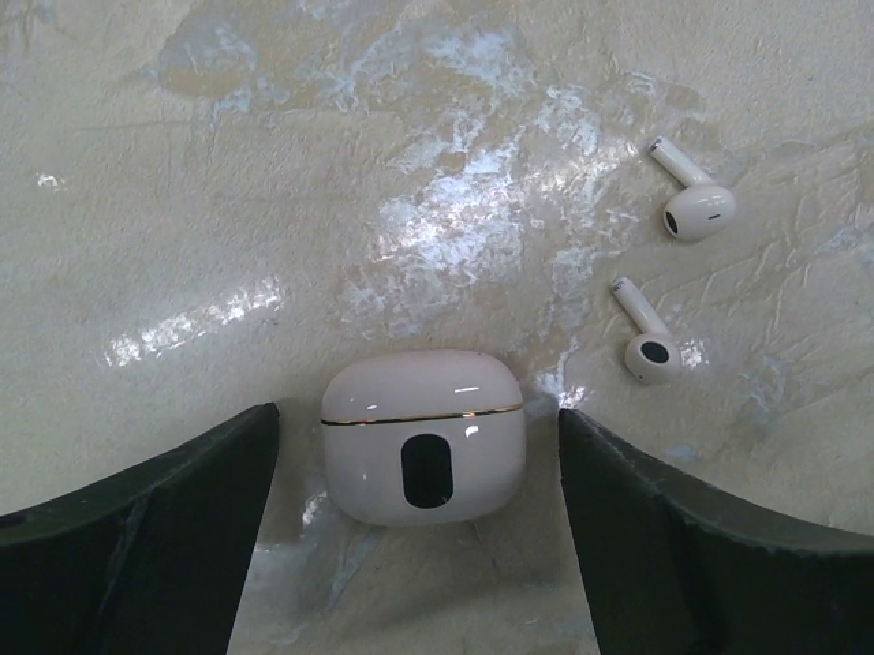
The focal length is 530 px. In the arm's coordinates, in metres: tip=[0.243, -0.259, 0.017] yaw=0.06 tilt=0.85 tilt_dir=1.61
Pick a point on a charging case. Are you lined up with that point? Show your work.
Charging case: at (424, 429)
Where the gripper would land if lowered vertically: (416, 419)
Gap right in the picture ≈ 0.002 m
Gap up in the picture ≈ 0.000 m
Picture right, in the arm's axes = (cos(yaw), sin(yaw)) = (cos(0.06), sin(0.06)) = (0.998, 0.060)
Picture up, in the arm's axes = (-sin(yaw), cos(yaw)) = (-0.060, 0.998)
Move = gap right × picture right + gap up × picture up = 0.002 × (0.998, 0.060) + 0.000 × (-0.060, 0.998) = (0.002, 0.000) m
Target = tip + move = (0.243, -0.259) + (0.002, 0.000) = (0.245, -0.259) m
Length of the move = √(0.002² + 0.000²) = 0.002 m
Lined up (within 0.02 m)? 0.002 < 0.02, so yes
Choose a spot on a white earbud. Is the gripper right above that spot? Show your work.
White earbud: at (702, 208)
Where the gripper would land if lowered vertically: (416, 419)
Gap right in the picture ≈ 0.078 m
Gap up in the picture ≈ 0.058 m
Picture right, in the arm's axes = (cos(yaw), sin(yaw)) = (cos(0.06), sin(0.06)) = (0.998, 0.060)
Picture up, in the arm's axes = (-sin(yaw), cos(yaw)) = (-0.060, 0.998)
Move = gap right × picture right + gap up × picture up = 0.078 × (0.998, 0.060) + 0.058 × (-0.060, 0.998) = (0.074, 0.063) m
Target = tip + move = (0.243, -0.259) + (0.074, 0.063) = (0.317, -0.196) m
Length of the move = √(0.074² + 0.063²) = 0.097 m
Lined up (within 0.02 m)? 0.097 ≥ 0.02, so no
